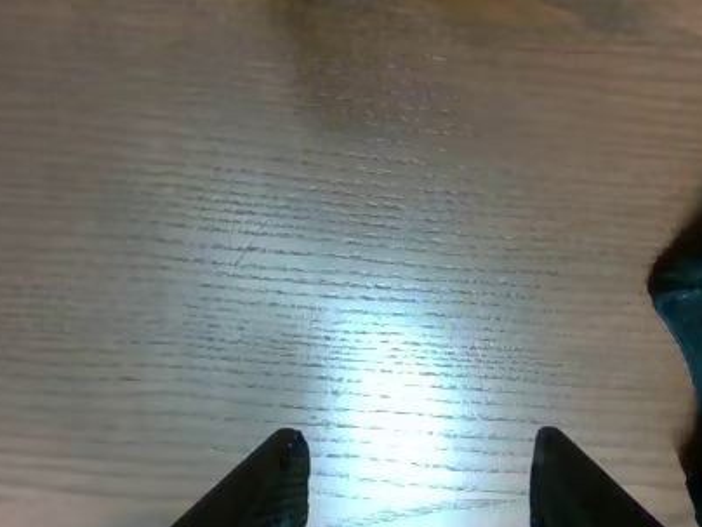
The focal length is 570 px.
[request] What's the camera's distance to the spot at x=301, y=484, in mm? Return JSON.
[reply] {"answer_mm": 97}
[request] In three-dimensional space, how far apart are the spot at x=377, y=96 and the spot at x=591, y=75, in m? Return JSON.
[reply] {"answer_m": 0.067}
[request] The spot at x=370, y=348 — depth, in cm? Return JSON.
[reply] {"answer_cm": 20.2}
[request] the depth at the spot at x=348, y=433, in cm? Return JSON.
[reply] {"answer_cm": 21.5}
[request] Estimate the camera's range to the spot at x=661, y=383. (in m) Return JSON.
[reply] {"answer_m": 0.208}
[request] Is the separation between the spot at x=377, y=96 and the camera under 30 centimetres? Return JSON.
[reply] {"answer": true}
